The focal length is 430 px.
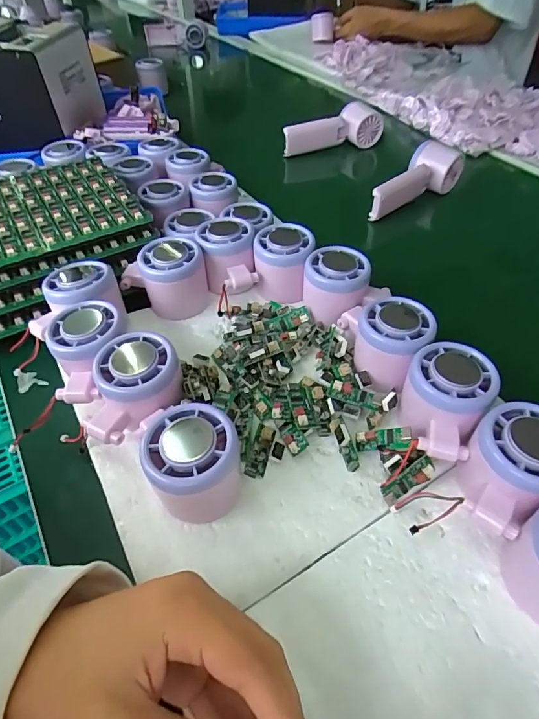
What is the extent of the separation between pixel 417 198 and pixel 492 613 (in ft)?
1.606

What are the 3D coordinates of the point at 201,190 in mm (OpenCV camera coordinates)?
(-76, -190, 478)

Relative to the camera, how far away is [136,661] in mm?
175

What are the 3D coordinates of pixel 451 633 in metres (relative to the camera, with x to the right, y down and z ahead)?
(0.098, 0.147, 0.228)

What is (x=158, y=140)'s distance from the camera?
56.1 cm

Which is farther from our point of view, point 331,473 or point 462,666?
point 331,473

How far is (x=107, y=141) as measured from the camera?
570mm

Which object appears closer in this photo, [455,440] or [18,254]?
[455,440]

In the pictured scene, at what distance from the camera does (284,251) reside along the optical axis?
0.369 meters

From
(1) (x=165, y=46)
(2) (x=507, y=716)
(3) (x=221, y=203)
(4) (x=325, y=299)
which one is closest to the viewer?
(2) (x=507, y=716)

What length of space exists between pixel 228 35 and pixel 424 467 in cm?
129.5

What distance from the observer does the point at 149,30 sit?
3.510 ft

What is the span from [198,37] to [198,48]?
39 millimetres

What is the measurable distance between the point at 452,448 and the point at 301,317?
0.164 metres

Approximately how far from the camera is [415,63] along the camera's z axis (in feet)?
3.058

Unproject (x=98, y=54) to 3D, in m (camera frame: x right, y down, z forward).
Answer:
(-0.313, -0.558, 0.777)

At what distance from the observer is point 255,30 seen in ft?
3.748

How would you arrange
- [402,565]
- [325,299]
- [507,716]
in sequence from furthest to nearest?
[325,299]
[402,565]
[507,716]

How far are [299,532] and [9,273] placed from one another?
0.321 metres

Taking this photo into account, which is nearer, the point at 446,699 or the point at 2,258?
the point at 446,699

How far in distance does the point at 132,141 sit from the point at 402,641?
61.1 cm

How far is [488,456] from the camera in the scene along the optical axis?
0.830ft

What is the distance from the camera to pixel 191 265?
1.185ft
